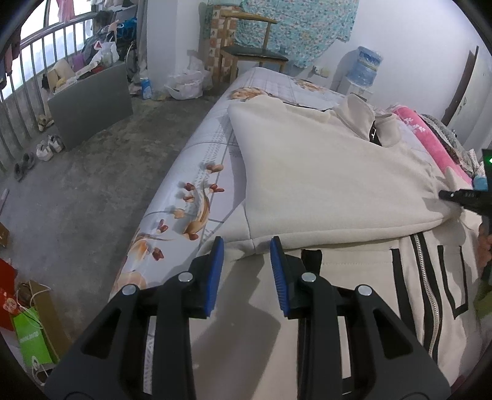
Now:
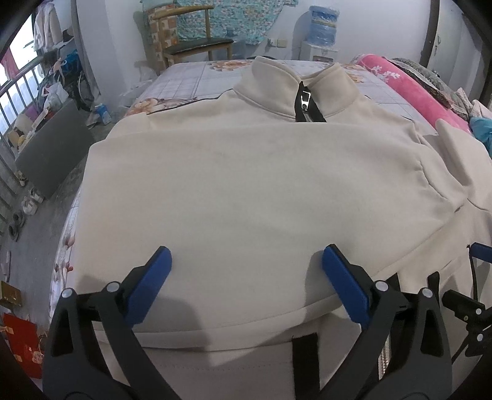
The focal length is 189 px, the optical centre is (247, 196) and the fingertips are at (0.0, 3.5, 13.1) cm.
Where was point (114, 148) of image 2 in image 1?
[265, 113]
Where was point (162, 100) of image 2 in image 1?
[271, 94]
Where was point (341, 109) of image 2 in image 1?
[391, 145]
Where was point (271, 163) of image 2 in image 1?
[368, 161]
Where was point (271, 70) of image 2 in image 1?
[361, 107]
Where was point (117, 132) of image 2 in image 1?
[261, 102]
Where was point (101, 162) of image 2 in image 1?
[260, 119]
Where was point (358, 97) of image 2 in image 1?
[400, 140]
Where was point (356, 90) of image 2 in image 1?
[400, 136]
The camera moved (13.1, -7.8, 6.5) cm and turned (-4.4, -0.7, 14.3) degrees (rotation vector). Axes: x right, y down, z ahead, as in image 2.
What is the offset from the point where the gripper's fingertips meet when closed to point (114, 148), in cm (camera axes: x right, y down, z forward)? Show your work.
Same point in image 1: (265, 113)
Lens distortion: too large to triangulate
Depth by eye ≈ 14.7 cm
Right of the camera ≈ -13.0 cm
Down from the camera ≈ -4.7 cm
From the fingertips = (right, down, depth) − fingertips = (-13.0, -4.7, 14.7) − (0.0, 3.5, 13.1) = (-13.0, -8.2, 1.6) cm
If I closed now, would that point be between the fingertips? no
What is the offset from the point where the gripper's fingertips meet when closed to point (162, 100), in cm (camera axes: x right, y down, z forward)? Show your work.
Same point in image 1: (271, 94)
Lens distortion: too large to triangulate
Depth by eye ≈ 24.8 cm
Right of the camera ≈ -13.3 cm
Down from the camera ≈ -15.0 cm
From the fingertips = (right, down, depth) − fingertips = (-13.3, -15.0, 24.8) − (0.0, 3.5, 13.1) = (-13.3, -18.5, 11.7) cm
If I closed now, would that point be between the fingertips? no
